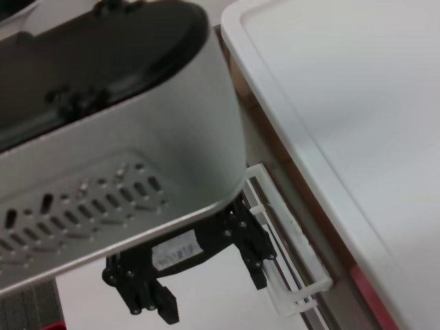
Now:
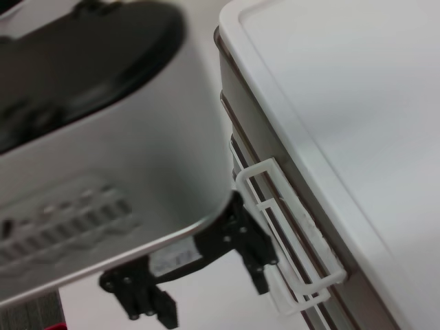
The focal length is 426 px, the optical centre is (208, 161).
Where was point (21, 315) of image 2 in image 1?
[19, 315]
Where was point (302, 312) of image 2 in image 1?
[302, 313]
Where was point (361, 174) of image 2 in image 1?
[361, 174]
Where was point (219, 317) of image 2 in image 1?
[218, 318]
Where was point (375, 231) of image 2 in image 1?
[375, 231]
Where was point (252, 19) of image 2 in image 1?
[253, 19]
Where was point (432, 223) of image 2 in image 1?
[432, 224]
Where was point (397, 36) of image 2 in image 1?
[397, 38]
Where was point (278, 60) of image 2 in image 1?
[278, 61]
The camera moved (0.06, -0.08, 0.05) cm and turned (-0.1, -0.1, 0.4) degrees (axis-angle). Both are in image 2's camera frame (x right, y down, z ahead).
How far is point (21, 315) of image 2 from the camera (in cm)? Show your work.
Same point in image 1: (19, 315)
Lens distortion: small
Corrected for the turn = (19, 315) rotated by (0.1, 0.1, -0.4) degrees = (21, 315)
Disparity in x = 21 - 21 = 0 px, too small to triangulate
Depth ≈ 124.3 cm
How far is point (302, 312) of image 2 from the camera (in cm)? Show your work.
Same point in image 1: (302, 313)
Lens distortion: small
Corrected for the turn = (302, 313) rotated by (0.1, 0.1, -0.4) degrees = (304, 312)
Disparity in x = 304 - 302 = 2 px, too small to triangulate
Depth ≈ 47.9 cm
